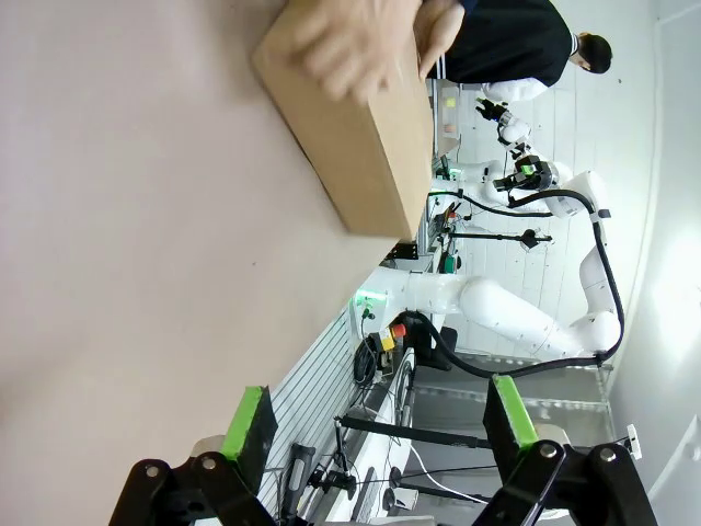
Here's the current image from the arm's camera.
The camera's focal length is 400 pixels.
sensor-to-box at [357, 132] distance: 40.7 cm.
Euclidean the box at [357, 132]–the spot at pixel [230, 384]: 29.0 cm.
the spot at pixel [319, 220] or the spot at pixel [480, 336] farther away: The spot at pixel [480, 336].
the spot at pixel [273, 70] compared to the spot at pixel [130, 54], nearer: The spot at pixel [130, 54].
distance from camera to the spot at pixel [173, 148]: 27.5 cm.
